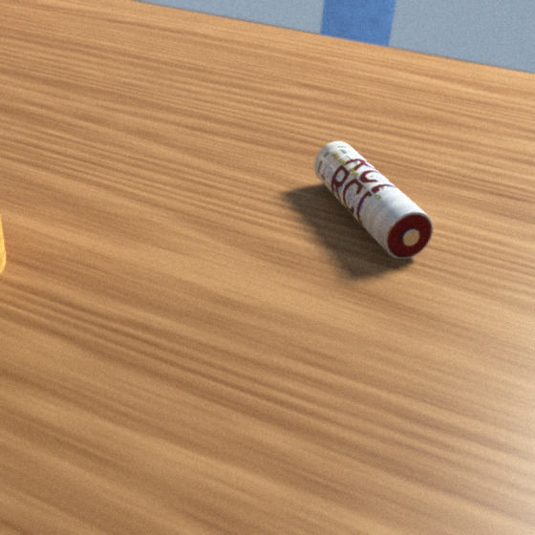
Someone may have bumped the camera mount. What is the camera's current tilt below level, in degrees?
31
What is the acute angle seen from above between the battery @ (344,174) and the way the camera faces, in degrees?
21
